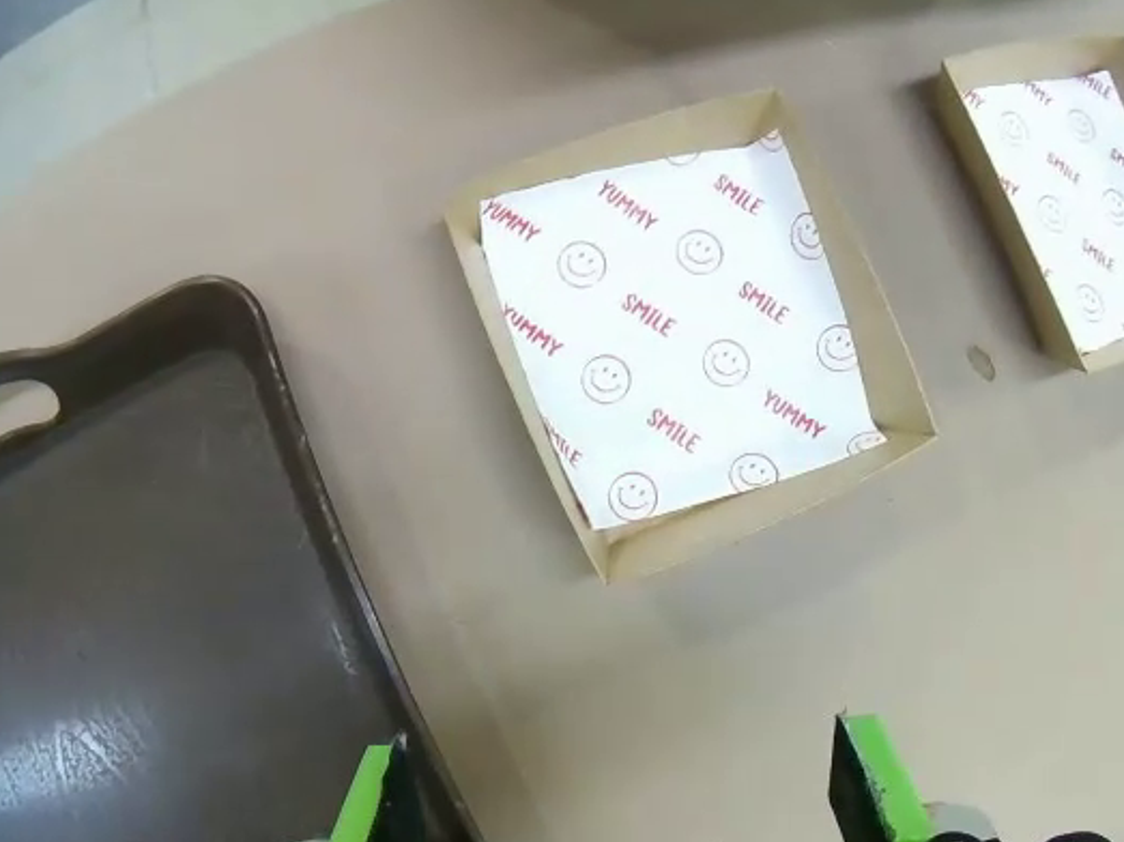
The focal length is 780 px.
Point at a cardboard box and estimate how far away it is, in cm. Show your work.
Position in the image: (635, 550)
Edges: (608, 131), (773, 523)
Size in pixels = sqrt((773 - 608)^2 + (523 - 131)^2) = 425 px
Real size ≈ 15.1 cm
Distance = focal length * real size / size in pixels = 780 * 15.1 / 425 = 27.7 cm
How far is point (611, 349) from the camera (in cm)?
28.0
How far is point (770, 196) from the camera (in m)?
0.285
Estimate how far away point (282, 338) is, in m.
0.267
